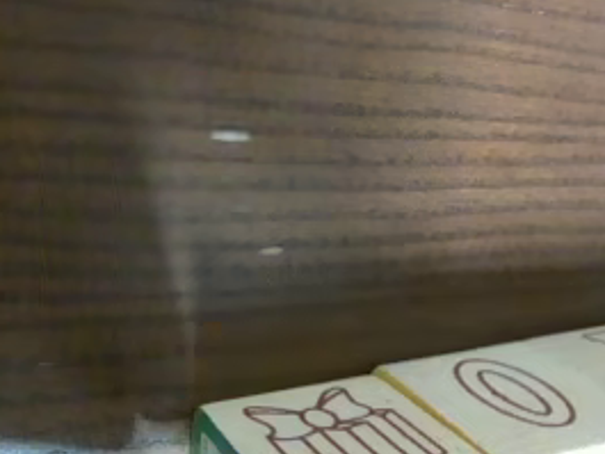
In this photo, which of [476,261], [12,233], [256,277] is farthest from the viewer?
[476,261]

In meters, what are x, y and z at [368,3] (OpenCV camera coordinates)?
(0.008, -0.029, 0.102)

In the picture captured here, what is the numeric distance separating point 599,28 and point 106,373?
0.303 feet

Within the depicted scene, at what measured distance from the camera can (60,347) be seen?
91 millimetres

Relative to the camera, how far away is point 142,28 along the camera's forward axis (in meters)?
0.086

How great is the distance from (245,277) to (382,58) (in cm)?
3.5

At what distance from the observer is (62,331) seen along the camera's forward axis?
91 millimetres

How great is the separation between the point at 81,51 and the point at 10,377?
1.62 inches

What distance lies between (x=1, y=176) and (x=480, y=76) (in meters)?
0.071

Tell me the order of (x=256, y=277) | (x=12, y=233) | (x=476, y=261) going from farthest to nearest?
(x=476, y=261) > (x=256, y=277) > (x=12, y=233)

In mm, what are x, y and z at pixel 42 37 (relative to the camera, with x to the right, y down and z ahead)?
(-29, -21, 80)

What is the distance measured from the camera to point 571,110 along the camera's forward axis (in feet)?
0.419

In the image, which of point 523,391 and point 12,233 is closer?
point 12,233

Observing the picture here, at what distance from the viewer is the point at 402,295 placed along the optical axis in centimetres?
12.0

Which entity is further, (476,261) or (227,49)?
(476,261)

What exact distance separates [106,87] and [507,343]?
0.281ft

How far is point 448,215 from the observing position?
0.120 meters

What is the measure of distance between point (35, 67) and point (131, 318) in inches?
1.35

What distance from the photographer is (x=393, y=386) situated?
116mm

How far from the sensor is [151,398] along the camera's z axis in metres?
0.101

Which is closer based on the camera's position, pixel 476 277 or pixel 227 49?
pixel 227 49

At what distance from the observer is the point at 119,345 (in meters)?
0.096

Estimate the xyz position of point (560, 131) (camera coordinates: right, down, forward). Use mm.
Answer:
(41, -15, 127)
